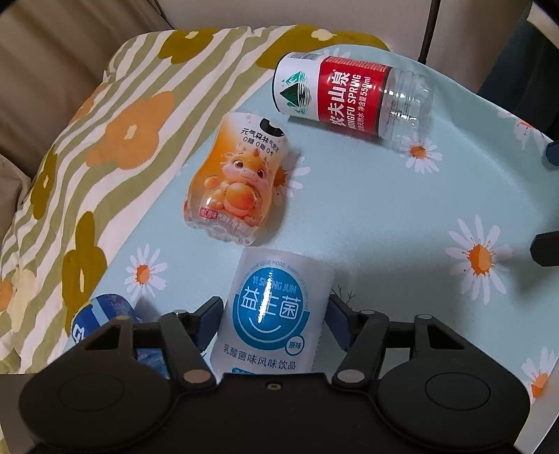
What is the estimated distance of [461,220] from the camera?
6.30 inches

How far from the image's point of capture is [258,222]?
165mm

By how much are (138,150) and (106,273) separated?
1.399ft

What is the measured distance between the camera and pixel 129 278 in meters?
0.220

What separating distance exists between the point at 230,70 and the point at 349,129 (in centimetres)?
43.2

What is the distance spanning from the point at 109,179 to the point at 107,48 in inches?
37.29

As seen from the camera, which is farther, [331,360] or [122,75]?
[122,75]

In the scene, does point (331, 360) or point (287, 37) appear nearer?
point (331, 360)

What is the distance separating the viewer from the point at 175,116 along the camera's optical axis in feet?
1.756

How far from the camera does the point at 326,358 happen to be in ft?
0.524

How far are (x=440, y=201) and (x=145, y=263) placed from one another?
256 millimetres

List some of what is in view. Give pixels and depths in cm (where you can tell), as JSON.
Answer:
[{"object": "blue cup", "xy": [101, 318]}, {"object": "light blue daisy cloth", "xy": [367, 195], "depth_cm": 18.6}, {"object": "red-labelled clear cup", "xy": [353, 95]}, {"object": "striped flower-print quilt", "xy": [104, 122], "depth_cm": 62.7}, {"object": "blue round label", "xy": [275, 307], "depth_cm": 11.6}, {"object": "orange cup", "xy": [237, 182], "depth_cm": 15.4}]

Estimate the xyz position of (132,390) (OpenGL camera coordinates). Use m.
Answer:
(-0.035, -0.036, -0.049)

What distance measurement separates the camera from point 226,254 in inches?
7.91

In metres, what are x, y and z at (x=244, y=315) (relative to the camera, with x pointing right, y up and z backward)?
(-0.014, -0.034, -0.119)

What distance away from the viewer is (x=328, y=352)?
0.161 metres

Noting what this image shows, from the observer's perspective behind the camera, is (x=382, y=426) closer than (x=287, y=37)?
Yes

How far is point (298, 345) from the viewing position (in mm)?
115
